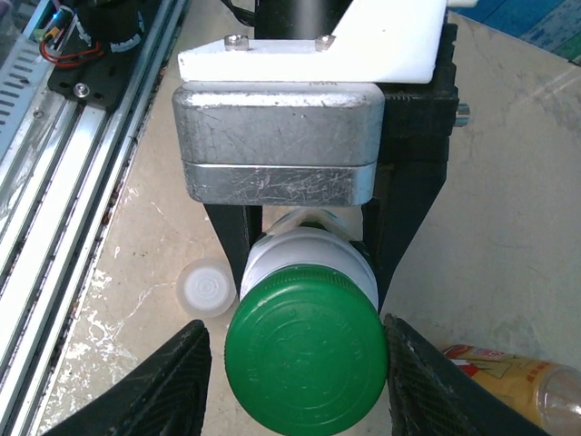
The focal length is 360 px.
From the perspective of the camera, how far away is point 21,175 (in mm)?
351

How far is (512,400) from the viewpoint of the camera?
0.300 meters

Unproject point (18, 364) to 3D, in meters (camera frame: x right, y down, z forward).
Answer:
(-0.240, 0.131, 0.311)

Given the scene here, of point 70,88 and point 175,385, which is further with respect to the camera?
point 70,88

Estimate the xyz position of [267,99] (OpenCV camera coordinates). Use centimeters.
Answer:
(-0.4, -2.1, 6.5)

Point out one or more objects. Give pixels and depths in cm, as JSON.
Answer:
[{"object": "green cap", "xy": [307, 361], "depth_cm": 8.3}]

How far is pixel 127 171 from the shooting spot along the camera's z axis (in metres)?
0.381

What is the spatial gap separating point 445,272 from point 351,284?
1.347 ft

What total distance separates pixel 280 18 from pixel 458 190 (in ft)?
1.410

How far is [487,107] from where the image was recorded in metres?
0.544

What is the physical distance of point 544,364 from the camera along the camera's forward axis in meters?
0.302

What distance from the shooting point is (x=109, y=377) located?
0.326m

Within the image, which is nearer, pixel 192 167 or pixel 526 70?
pixel 192 167

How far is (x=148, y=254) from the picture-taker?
36.3cm

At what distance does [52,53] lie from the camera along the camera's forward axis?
1.245ft

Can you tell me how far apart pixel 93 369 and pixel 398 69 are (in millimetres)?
368

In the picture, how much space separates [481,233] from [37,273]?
20.50 inches
